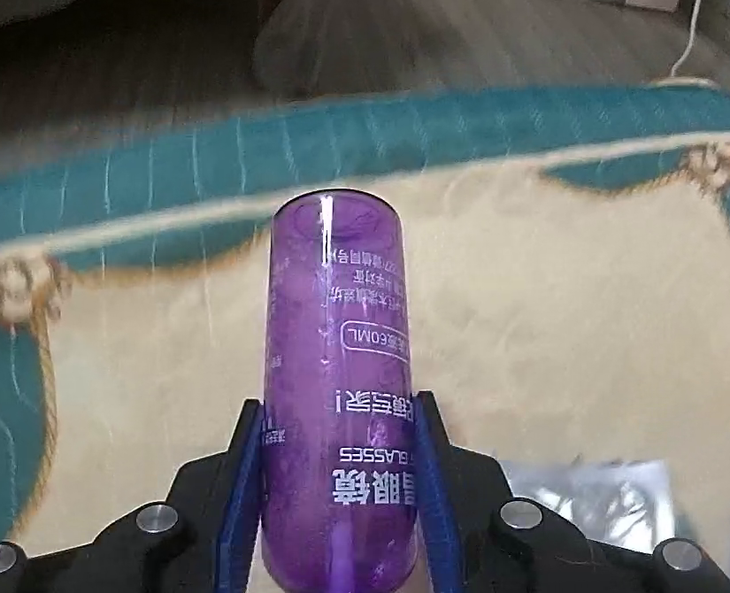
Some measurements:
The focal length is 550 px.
Q1. What's the camera's distance to the rug @ x=130, y=404? Tell me briefly.
A1. 16.5cm, roughly.

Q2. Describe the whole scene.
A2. A gripper with black arms and blue pads holds an upside-down purple bottle with white printed text. Below it is a cream and teal patterned cloth or rug, with a shiny silvery packet lying at the lower right. A dark, wood-look floor is visible at the top.

Q3. What's the distance to the purple bottle @ x=338, y=404 from the camera position? Tell me briefly.
A3. The camera is 10.0cm from the purple bottle @ x=338, y=404.

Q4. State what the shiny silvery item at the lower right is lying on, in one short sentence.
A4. It is lying on the cream-colored part of the patterned fabric.

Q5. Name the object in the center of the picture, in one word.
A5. Bottle

